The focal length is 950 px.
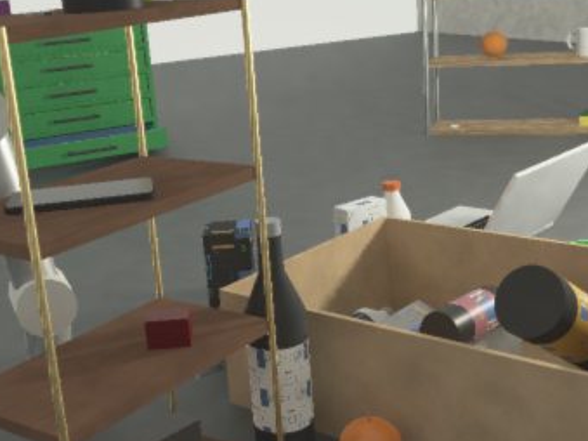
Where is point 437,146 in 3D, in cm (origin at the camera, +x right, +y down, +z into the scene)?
(43.9, -22.4, 288.5)

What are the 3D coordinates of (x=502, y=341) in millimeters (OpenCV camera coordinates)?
(290, 168, 1315)

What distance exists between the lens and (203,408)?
1.321 m

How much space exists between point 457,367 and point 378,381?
11.8cm

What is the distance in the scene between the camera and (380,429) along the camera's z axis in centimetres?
109.5

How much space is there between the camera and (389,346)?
111.9 centimetres

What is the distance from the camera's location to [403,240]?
61.30 inches

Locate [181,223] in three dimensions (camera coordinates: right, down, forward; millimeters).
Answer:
(-269, 7, 2259)

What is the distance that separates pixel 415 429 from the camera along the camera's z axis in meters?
1.126

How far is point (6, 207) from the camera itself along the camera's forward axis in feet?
2.986

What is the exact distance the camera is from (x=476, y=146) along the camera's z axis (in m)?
2.846

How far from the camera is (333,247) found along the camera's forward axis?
4.807 ft

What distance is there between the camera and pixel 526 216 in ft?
6.088
